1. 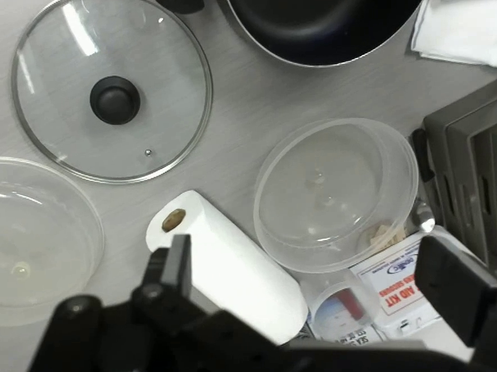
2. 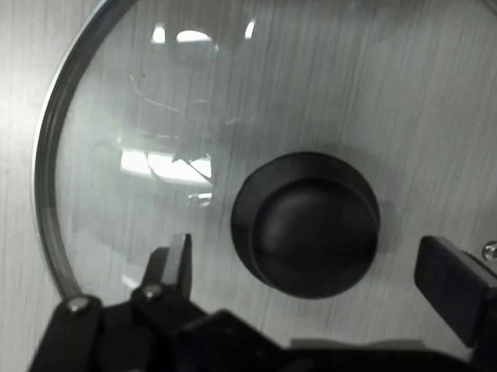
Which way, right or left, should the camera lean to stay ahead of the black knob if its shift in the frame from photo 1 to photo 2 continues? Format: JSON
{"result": "right"}
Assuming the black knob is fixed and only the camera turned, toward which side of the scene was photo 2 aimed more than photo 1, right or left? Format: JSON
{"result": "left"}
